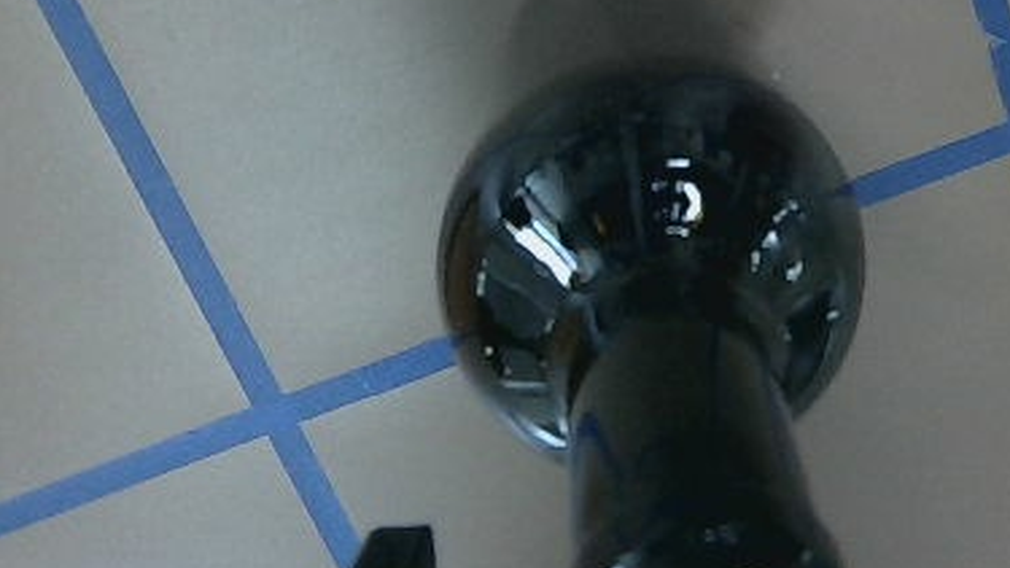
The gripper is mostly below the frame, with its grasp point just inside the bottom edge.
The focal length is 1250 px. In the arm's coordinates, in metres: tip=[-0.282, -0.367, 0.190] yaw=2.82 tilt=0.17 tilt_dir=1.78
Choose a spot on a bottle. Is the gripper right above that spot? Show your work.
Bottle: pixel (650, 243)
Where the gripper would land: (676, 131)
Offset right in the image ≈ -0.015 m
Offset up in the image ≈ 0.031 m (as if seen from straight overhead; perspective puts the point's pixel below the landing spot)
Image right, in the arm's axes = (cos(yaw), sin(yaw)) = (cos(2.82), sin(2.82)) = (-0.949, 0.316)
Image up, in the arm's axes = (-sin(yaw), cos(yaw)) = (-0.316, -0.949)
Move = offset right × image right + offset up × image up = -0.015 × (-0.949, 0.316) + 0.031 × (-0.316, -0.949) = (0.004, -0.034) m
Target = tip + move = (-0.282, -0.367) + (0.004, -0.034) = (-0.278, -0.401) m
Distance to move = √(0.004² + (-0.034)²) = 0.034 m
Lined up (within 0.02 m)? 0.034 ≥ 0.02, so no
